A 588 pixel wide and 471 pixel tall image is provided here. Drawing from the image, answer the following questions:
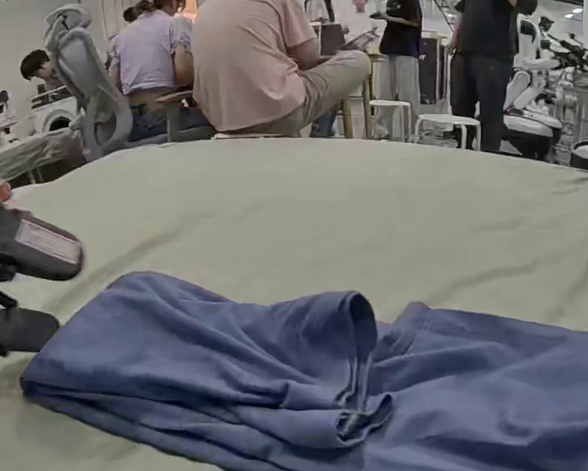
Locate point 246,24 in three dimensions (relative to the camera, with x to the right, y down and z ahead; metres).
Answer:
(-0.168, -0.779, 1.450)

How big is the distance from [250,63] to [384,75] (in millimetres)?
2468

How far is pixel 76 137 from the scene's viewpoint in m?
2.099

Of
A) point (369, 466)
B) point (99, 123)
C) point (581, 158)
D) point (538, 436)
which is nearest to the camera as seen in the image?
point (538, 436)

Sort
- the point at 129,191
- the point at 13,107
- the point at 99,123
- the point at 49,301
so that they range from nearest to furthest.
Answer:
the point at 49,301 < the point at 129,191 < the point at 99,123 < the point at 13,107

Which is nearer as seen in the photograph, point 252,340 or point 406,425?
point 406,425

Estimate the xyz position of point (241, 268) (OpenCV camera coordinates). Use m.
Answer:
(-0.053, 0.032, 0.421)

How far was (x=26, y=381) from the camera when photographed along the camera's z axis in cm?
25.7

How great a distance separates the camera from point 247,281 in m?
0.393

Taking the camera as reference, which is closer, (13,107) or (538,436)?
(538,436)

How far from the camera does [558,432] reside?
15.0 centimetres

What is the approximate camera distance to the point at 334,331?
0.254m

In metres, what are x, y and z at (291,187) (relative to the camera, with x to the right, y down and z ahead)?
(-0.004, -0.079, 0.694)

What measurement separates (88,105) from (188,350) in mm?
1839

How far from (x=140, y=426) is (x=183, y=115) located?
6.009ft

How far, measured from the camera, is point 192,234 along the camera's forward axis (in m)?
0.523

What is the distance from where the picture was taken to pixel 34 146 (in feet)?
6.436

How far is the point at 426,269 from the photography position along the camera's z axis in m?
0.402

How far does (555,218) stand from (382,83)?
11.130 feet

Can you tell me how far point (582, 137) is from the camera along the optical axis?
325.0cm

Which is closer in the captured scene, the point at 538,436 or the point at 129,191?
the point at 538,436

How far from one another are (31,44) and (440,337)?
24.177 ft

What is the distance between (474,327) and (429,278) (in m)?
0.128
